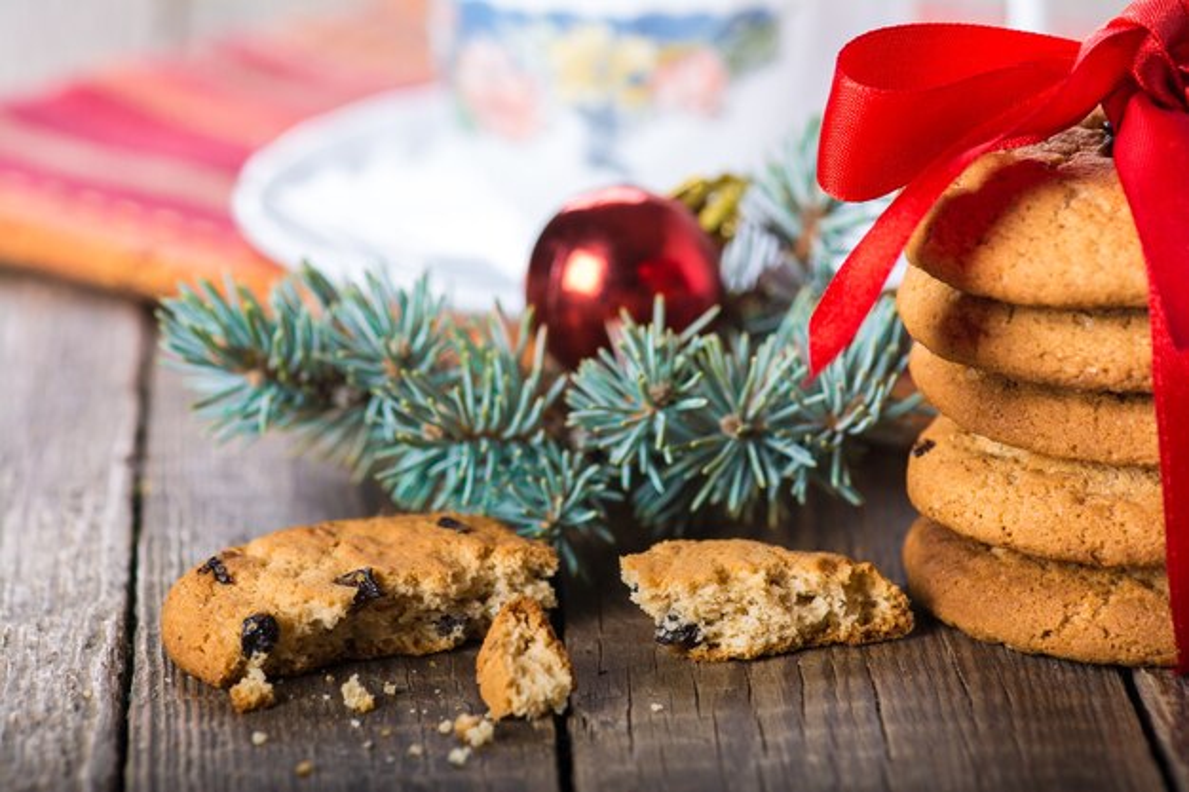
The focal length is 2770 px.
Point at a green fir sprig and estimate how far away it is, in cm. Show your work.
Position in the image: (551, 418)
Edges: (198, 390), (899, 373)
Span in the image = √((899 − 198)² + (390 − 373)²) = 701 px
Physical span ≈ 13.3 cm
Distance = focal length × physical span ÷ span in the image = 2770 × 13.3 ÷ 701 = 52.6 cm
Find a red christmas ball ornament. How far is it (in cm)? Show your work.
Position in the image: (618, 268)
Edges: (528, 299), (709, 238)
Span in the image = √((709 − 528)² + (299 − 238)²) = 191 px
Physical span ≈ 3.7 cm
Distance = focal length × physical span ÷ span in the image = 2770 × 3.7 ÷ 191 = 53.7 cm
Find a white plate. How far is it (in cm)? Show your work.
Position in the image: (407, 198)
Edges: (236, 187), (620, 179)
Span in the image = √((620 − 236)² + (187 − 179)²) = 384 px
Physical span ≈ 9.2 cm
Distance = focal length × physical span ÷ span in the image = 2770 × 9.2 ÷ 384 = 66.4 cm
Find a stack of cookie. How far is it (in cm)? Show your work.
Position in the image: (1039, 411)
Edges: (1020, 149), (1051, 654)
Span in the image = √((1051 − 1020)² + (654 − 149)²) = 506 px
Physical span ≈ 8.5 cm
Distance = focal length × physical span ÷ span in the image = 2770 × 8.5 ÷ 506 = 46.5 cm
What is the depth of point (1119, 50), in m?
0.461
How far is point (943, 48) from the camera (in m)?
0.477
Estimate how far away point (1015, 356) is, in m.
0.461
